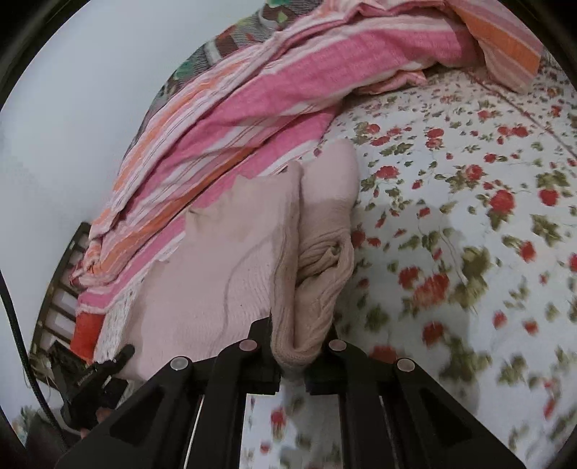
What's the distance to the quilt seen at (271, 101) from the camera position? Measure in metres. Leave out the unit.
0.270
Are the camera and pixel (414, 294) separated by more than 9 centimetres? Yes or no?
yes
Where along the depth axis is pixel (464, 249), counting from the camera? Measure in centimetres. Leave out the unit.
9.9
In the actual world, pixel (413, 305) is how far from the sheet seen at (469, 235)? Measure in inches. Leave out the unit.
2.1
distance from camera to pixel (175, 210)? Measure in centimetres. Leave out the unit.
44.3
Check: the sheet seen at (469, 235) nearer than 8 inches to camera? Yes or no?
yes
